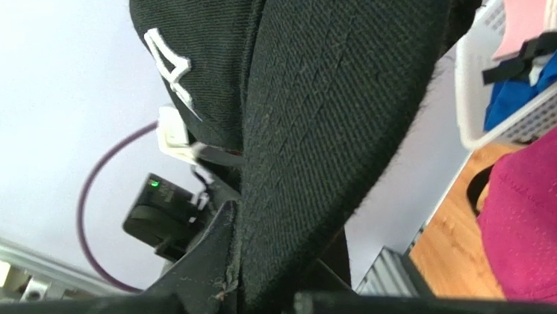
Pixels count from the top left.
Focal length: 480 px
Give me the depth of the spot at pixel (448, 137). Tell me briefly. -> The spot at pixel (448, 137) lies at roughly 33 in from the camera.
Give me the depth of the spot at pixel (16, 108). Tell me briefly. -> The spot at pixel (16, 108) lies at roughly 32 in from the camera.
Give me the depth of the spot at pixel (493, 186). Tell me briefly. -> The spot at pixel (493, 186) lies at roughly 13 in from the camera.
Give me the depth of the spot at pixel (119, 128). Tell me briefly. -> The spot at pixel (119, 128) lies at roughly 33 in from the camera.
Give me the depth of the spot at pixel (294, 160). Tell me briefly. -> The spot at pixel (294, 160) lies at roughly 3 in from the camera.
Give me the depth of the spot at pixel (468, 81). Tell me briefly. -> The spot at pixel (468, 81) lies at roughly 28 in from the camera.
